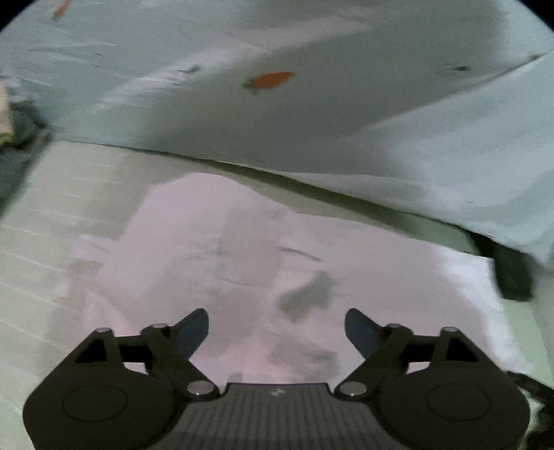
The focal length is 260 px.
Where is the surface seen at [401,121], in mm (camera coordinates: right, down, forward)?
(180, -193, 310)

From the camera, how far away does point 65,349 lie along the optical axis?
181 millimetres

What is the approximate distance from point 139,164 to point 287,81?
27.7cm

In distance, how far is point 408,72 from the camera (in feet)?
0.80

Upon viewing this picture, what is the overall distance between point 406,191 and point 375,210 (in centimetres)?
7.3

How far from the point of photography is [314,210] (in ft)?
1.32

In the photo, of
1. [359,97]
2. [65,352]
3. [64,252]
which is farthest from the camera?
[359,97]

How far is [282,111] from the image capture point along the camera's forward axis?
344mm

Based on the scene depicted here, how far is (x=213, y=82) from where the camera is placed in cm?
31.7

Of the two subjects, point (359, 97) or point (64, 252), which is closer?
point (64, 252)

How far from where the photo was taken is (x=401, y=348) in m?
0.08

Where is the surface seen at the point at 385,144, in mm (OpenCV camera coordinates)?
(166, -169, 347)

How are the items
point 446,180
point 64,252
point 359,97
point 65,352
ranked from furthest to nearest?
point 446,180 → point 359,97 → point 64,252 → point 65,352

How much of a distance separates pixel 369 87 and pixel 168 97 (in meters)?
0.31

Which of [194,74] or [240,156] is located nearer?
[194,74]

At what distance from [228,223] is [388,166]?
288mm

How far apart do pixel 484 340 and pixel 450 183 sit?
0.875ft

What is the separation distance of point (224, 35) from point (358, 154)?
0.28 meters

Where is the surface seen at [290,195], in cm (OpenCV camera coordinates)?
(2.0, -9.4, 41.2)

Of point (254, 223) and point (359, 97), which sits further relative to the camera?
point (359, 97)

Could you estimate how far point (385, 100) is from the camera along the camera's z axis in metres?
0.29

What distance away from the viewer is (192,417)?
0.05 meters

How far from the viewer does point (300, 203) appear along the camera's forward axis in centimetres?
40.6
